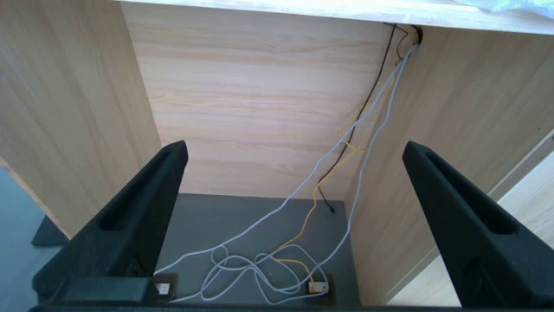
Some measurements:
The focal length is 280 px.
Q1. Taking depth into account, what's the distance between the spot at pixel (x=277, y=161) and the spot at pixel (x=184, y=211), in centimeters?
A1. 41.5 cm

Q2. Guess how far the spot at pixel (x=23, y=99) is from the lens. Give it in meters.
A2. 0.446 m

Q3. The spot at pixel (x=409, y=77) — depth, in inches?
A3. 29.0 in

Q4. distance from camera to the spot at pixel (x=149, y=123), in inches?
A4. 35.3 in

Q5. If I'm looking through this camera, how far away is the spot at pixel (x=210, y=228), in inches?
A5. 43.6 in

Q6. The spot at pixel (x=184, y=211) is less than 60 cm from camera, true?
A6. no

